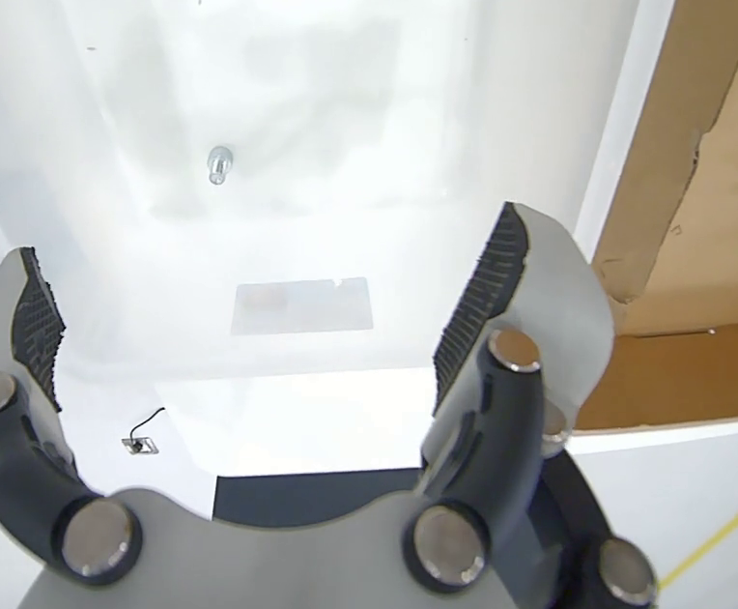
From where this photo was taken, how far away is the small bolt at (219, 163) in centimetres?
Answer:
20.6 cm
Now determine: point (357, 146) or point (690, 577), which is farther from the camera?
Answer:
point (690, 577)
What's the camera's distance to point (364, 305) in centimetres?
Answer:
20.4 cm
What's the distance from my viewpoint to point (481, 480) in centimetres?
Answer:
7.5 cm
What's the range from the camera to point (199, 87) in centimetres?
Answer:
18.9 cm
If I'm looking through this camera, how far away is point (437, 70) in centimetres?
Answer:
20.3 cm
